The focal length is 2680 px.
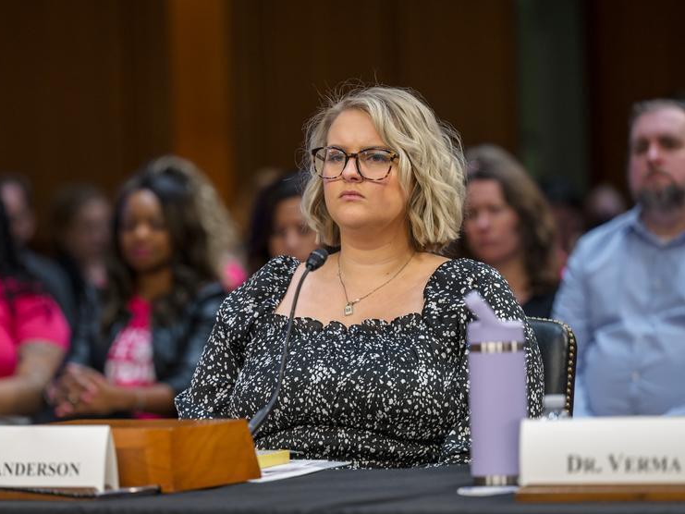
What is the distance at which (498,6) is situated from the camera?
48.1 ft

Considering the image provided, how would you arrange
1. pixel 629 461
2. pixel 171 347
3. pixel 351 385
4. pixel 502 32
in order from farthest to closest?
pixel 502 32 > pixel 171 347 > pixel 351 385 > pixel 629 461

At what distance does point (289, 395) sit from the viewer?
16.1ft

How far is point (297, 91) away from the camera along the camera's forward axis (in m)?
15.0

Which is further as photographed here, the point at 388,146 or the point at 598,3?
the point at 598,3

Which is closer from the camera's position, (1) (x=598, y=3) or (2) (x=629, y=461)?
(2) (x=629, y=461)

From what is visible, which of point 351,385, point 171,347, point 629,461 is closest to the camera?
point 629,461

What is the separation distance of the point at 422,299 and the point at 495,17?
965cm

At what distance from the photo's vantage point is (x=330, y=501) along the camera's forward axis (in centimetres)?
321

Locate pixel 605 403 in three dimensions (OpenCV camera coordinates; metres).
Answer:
(0.75, 0.42, 7.59)

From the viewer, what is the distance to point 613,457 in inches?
122

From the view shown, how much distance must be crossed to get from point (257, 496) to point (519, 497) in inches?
16.7

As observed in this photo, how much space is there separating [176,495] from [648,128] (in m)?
4.78

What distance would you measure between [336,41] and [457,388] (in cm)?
1024

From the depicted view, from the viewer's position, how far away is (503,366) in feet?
11.3

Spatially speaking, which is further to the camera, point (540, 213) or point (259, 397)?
point (540, 213)

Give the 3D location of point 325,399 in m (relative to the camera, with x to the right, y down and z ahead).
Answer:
(-0.03, 0.26, 4.87)

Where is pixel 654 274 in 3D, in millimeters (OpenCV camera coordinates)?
(903, 50, 7764)

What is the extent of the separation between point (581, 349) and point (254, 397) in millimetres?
3069

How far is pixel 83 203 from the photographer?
528 inches

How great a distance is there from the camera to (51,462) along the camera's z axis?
138 inches

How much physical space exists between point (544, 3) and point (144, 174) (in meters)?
8.33

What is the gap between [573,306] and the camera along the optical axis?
7945 mm
